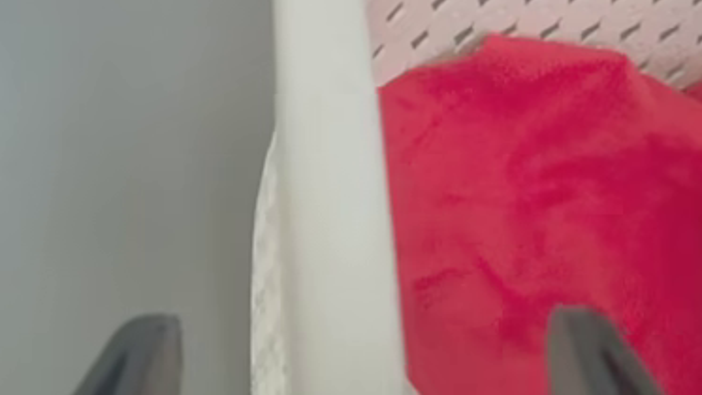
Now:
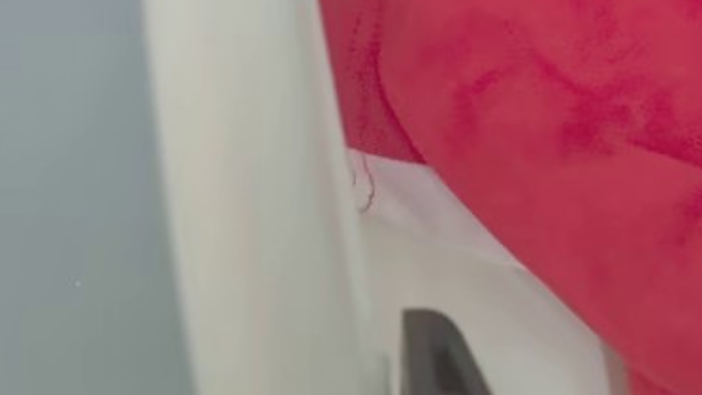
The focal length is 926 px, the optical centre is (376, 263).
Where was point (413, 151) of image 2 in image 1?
hidden
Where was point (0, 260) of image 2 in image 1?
out of view
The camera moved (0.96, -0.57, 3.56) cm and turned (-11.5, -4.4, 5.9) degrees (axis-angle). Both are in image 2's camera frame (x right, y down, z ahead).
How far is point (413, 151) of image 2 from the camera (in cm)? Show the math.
Match in image 1: hidden, so can't triangulate
Depth ≈ 20.7 cm
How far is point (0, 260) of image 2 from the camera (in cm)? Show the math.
Match in image 1: out of view, so can't triangulate
Depth ≈ 23.1 cm
